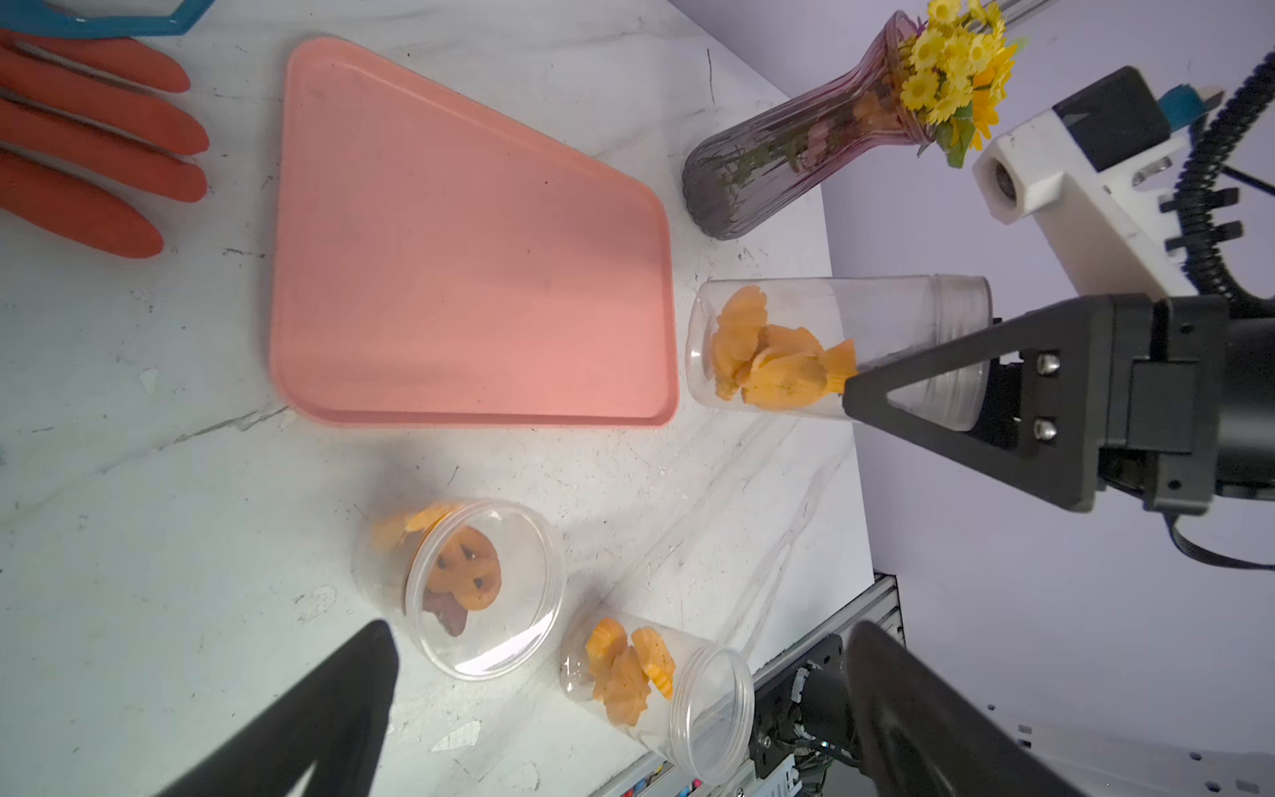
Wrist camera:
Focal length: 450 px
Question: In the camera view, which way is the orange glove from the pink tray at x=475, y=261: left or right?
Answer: left

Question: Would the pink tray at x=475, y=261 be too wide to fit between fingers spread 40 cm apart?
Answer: nope

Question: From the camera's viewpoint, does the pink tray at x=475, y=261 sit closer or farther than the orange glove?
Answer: farther

